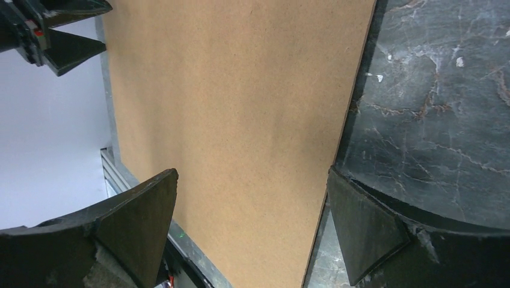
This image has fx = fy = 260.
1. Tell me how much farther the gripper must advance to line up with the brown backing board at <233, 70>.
9.1 centimeters
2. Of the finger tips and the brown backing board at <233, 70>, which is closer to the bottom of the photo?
the finger tips
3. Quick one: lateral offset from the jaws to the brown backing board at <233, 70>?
1.5 centimeters to the left
